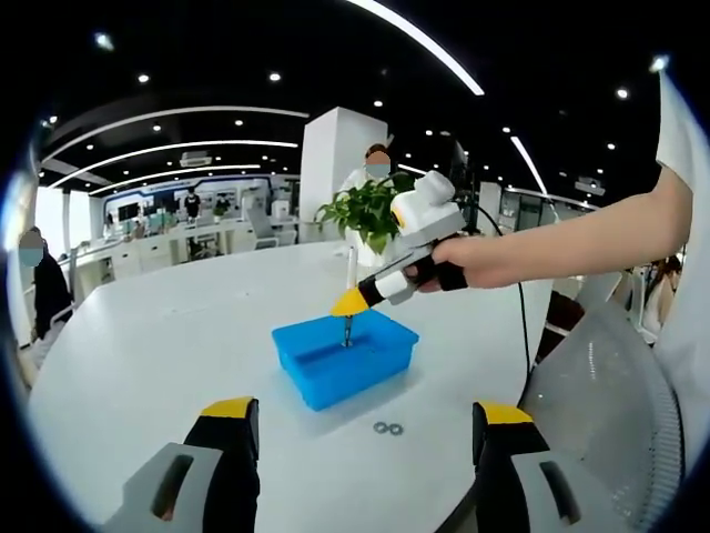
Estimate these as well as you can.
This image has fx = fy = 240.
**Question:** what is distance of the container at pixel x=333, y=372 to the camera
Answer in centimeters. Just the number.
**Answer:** 23.0

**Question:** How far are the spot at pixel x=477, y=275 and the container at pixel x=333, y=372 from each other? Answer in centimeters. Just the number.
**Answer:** 18.4

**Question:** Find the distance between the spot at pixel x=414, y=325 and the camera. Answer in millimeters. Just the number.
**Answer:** 448

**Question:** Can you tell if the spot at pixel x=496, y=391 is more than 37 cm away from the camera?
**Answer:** no

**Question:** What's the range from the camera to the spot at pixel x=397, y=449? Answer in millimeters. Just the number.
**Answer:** 196

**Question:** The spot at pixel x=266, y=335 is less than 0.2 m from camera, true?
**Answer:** no

